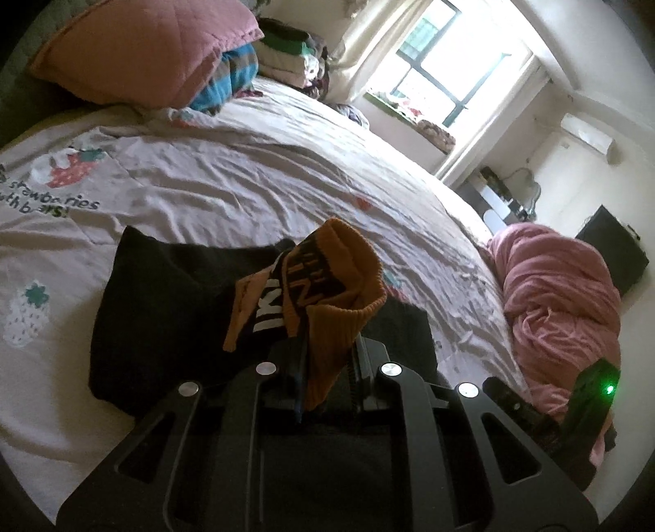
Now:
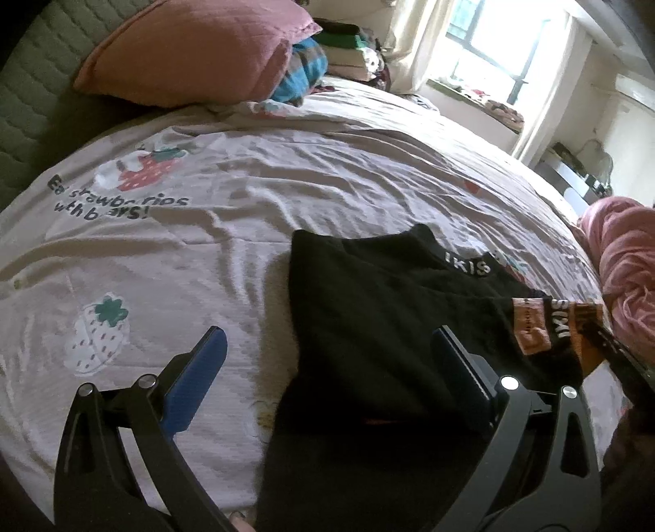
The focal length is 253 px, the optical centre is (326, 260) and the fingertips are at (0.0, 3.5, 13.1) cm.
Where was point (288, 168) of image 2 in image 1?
[184, 179]
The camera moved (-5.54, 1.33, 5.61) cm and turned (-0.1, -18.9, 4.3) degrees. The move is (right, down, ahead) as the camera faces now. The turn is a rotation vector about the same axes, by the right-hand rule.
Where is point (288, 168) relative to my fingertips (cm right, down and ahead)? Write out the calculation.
Match in image 1: (184, 179)
Lens distortion: too large to triangulate
Depth by eye ≈ 32.0 cm
Right of the camera ≈ -5.1 cm
Down from the camera ≈ -12.4 cm
Offset = (right, down, depth) - fingertips = (-5.1, -12.4, 32.0) - (0.0, 3.5, 13.1) = (-5.1, -15.9, 18.9) cm
Between the fingers? no
